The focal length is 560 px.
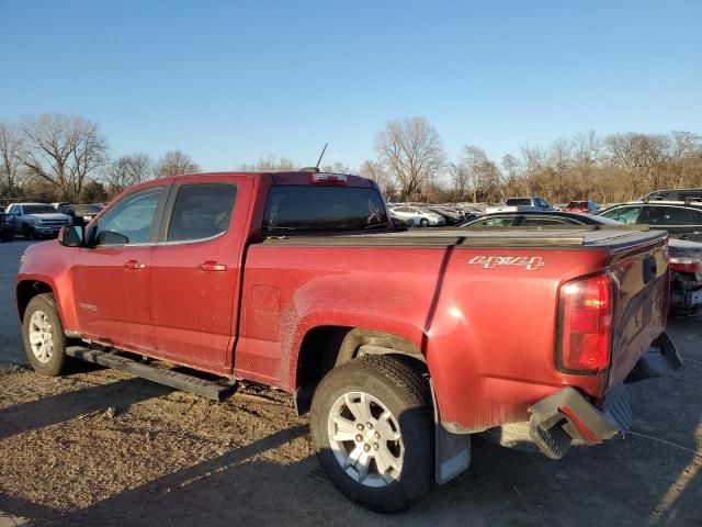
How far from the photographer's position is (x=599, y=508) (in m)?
3.17

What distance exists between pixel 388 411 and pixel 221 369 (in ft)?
4.78

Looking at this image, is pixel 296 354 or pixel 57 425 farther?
pixel 57 425

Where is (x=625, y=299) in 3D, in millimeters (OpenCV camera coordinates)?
(1371, 178, 2783)

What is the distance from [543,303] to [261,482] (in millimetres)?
2108

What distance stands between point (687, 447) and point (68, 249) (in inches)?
211

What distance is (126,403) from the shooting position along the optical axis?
486 cm

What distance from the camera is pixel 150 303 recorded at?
4.31m

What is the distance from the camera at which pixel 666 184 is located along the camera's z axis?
7362 cm

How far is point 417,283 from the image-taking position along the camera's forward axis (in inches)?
112

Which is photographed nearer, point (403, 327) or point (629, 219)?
point (403, 327)

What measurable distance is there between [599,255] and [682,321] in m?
6.54

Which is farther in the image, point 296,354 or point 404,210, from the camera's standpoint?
point 404,210

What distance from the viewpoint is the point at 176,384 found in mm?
4109

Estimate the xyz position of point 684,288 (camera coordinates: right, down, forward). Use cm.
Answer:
(423, 31, 706)

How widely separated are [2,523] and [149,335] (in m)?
1.64

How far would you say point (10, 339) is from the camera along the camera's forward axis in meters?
7.09

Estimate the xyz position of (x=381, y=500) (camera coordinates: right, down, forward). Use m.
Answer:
(0.17, 1.30, 3.06)

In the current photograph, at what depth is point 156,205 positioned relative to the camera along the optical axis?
4512mm

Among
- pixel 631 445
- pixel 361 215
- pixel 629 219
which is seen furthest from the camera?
pixel 629 219

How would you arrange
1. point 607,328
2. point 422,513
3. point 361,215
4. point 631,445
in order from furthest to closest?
point 361,215 → point 631,445 → point 422,513 → point 607,328

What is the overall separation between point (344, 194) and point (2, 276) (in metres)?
11.8

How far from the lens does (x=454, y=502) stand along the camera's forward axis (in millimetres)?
3252
